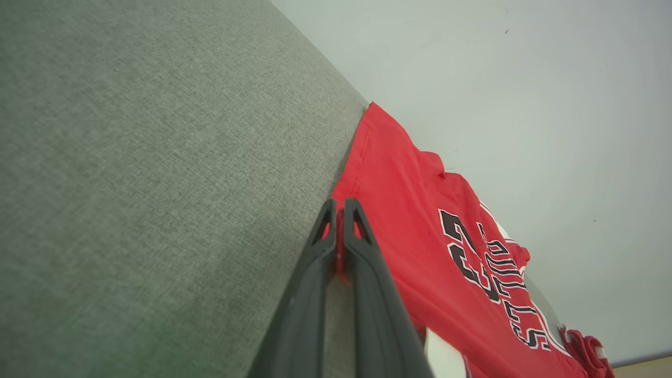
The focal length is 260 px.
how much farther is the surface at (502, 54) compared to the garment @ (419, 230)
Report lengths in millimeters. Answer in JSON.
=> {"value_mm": 243}
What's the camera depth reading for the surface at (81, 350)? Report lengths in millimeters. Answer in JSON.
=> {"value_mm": 75}
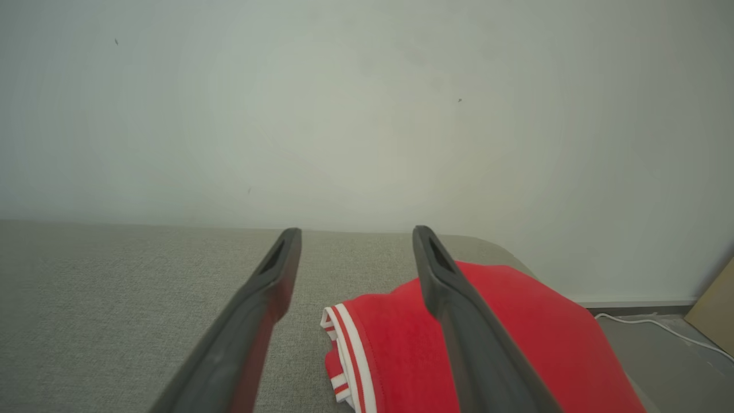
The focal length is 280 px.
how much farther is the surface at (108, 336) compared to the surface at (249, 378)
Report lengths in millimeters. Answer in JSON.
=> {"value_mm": 147}
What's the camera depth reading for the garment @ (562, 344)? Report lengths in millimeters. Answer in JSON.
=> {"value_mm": 198}
